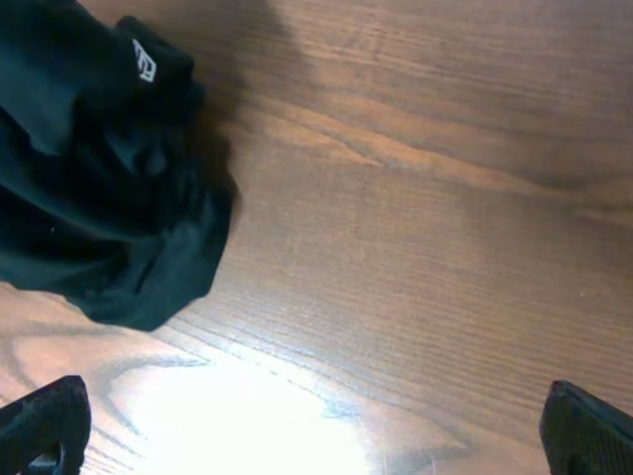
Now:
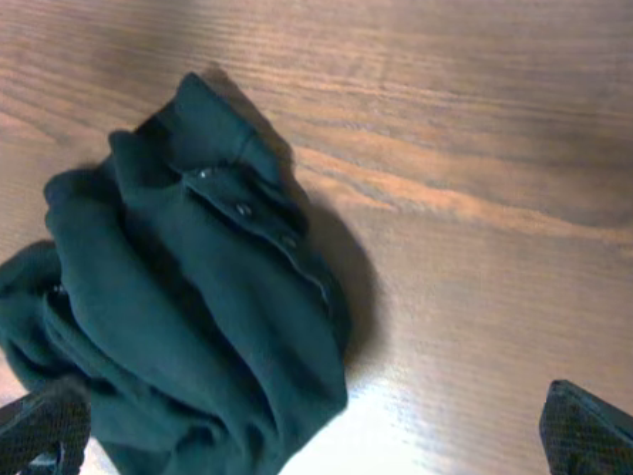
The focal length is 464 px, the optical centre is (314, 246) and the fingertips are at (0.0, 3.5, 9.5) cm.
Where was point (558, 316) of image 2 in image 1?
[519, 263]
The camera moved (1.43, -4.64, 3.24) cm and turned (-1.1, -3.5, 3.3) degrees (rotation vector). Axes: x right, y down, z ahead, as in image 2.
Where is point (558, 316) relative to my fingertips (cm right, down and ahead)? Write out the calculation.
Same point in image 1: (519, 263)
Lens distortion: small
With the camera's turn undone = (519, 263) rotated by (1.1, 3.5, -3.3) degrees = (554, 241)
Shift in y = 241 − 316 = -75 px
Pixels from centre = 241 − 246 = -5 px
Depth = (focal length × move down − pixels from centre × move ahead) / shift = (464 × (-4.64) − (-5) × 3.24) / (-75) = (-2152.96 − (-16.2)) / (-75) = -2136.76 / (-75) = 28.5 cm
Right of the camera ≈ 15.2 cm
Down from the camera ≈ 4.3 cm
Offset = (right, down, depth) − fingertips = (15.2, 4.3, 28.5) − (0.0, 3.5, 9.5) = (15.2, 0.8, 19.0) cm
If I closed now, would that point be between the fingertips? no
